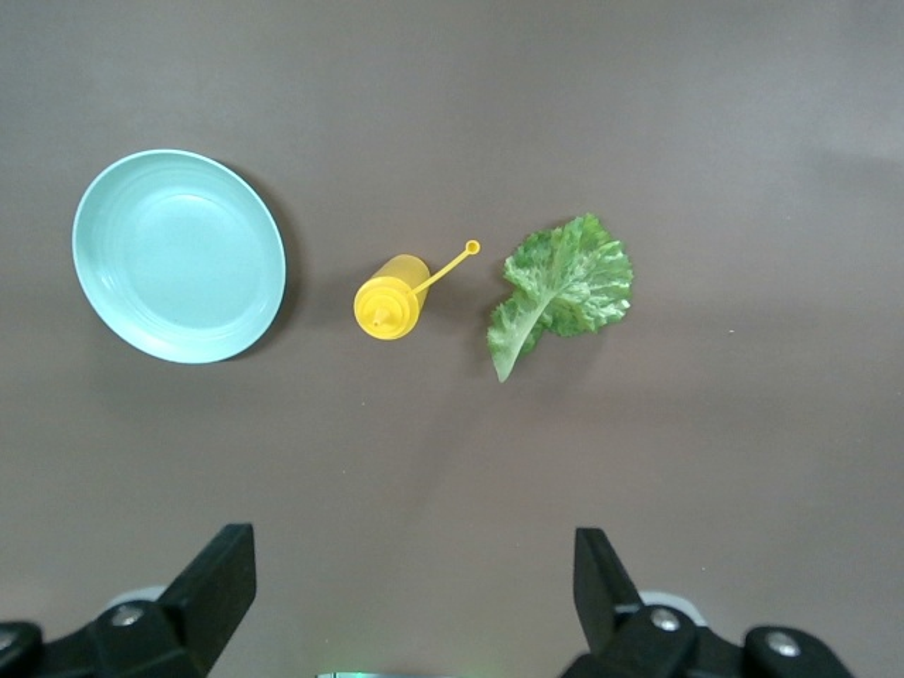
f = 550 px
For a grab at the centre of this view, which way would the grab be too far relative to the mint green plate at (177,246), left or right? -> Right.
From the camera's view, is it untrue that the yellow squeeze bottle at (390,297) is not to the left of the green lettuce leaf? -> Yes.
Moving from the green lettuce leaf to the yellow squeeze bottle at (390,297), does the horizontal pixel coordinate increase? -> No.
